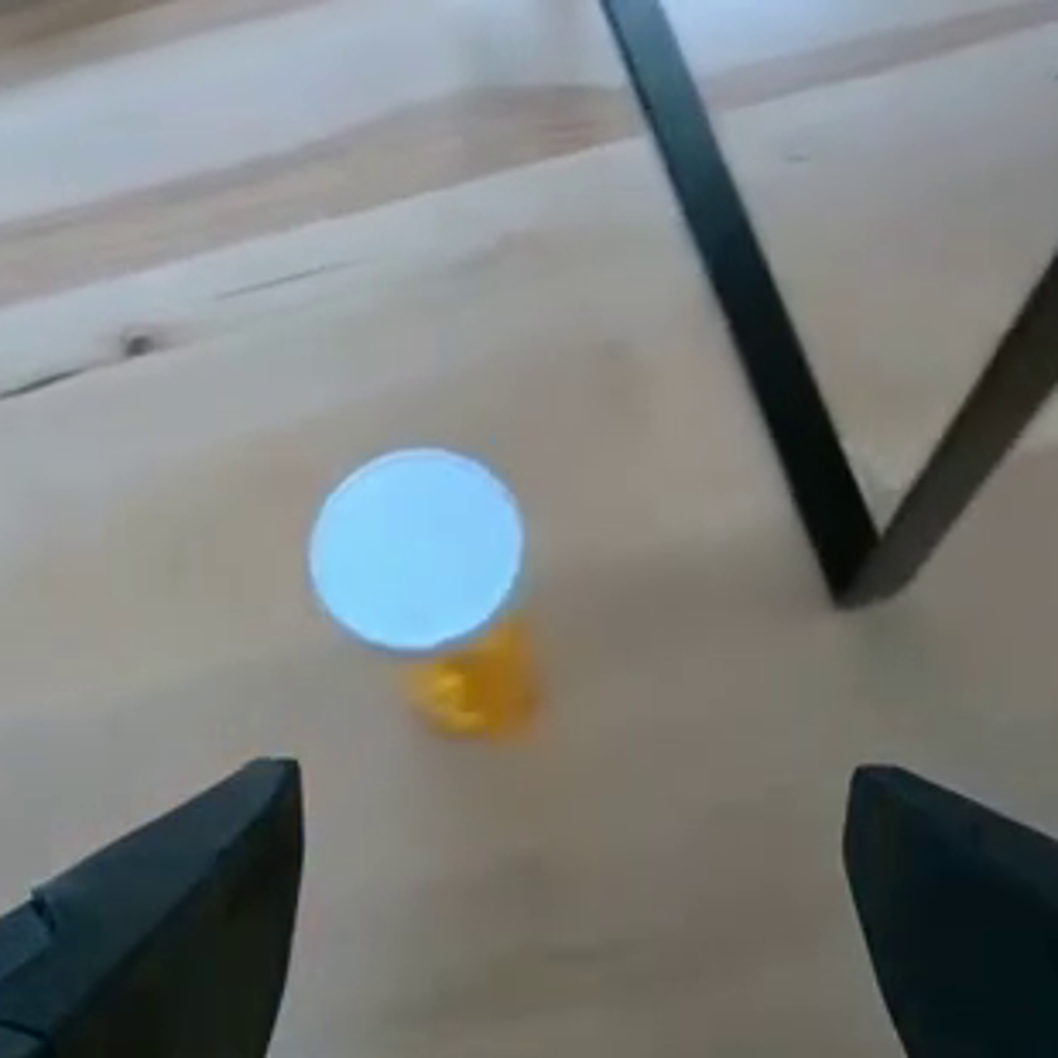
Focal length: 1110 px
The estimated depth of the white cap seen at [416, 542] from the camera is 13.9 cm.
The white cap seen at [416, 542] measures 2.7 cm across.
